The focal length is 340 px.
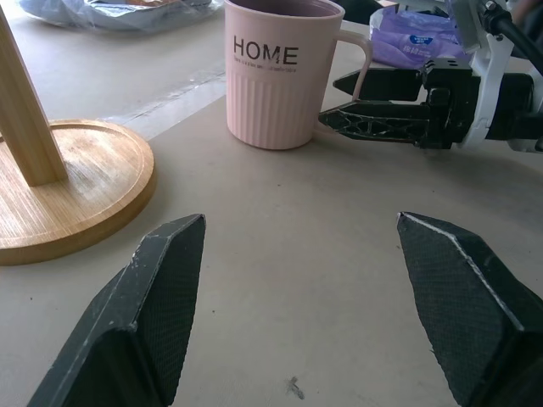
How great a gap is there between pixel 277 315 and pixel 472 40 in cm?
19.9

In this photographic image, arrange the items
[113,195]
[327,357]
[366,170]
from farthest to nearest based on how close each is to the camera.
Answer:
1. [366,170]
2. [113,195]
3. [327,357]

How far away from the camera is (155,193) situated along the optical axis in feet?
0.718

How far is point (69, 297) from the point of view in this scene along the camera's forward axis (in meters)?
0.157

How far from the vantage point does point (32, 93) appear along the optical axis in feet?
0.577

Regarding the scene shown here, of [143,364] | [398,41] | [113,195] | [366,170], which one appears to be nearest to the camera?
[143,364]

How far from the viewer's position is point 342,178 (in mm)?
242

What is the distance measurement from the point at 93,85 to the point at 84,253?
21.8 centimetres

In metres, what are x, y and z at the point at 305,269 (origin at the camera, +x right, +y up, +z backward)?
(0.018, -0.035, -0.181)

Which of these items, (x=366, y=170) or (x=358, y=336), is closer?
(x=358, y=336)

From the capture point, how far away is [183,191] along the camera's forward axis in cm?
22.0

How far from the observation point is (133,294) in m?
0.062

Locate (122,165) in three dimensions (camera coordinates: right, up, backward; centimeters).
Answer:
(-9.8, 2.6, -22.0)

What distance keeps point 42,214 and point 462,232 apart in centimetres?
20.1

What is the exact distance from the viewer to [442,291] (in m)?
0.078

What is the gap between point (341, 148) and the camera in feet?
0.891

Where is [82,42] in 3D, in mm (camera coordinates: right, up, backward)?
(-234, 201, -409)

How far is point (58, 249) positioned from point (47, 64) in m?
0.283

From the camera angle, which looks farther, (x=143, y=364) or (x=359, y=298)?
(x=359, y=298)

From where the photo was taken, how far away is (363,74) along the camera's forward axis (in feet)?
0.836

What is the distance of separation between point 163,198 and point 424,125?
18.6cm

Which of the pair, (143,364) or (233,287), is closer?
(143,364)

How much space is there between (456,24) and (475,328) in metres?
0.202
